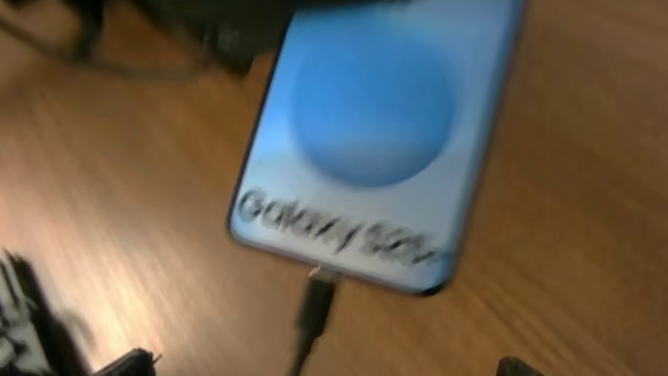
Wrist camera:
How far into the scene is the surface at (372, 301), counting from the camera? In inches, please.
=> approximately 14.9in
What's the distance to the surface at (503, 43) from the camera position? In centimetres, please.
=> approximately 13.6cm
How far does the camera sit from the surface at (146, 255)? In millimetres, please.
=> approximately 476mm
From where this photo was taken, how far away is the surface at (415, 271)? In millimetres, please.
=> approximately 132mm
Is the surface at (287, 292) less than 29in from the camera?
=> yep
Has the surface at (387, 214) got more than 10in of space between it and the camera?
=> nope
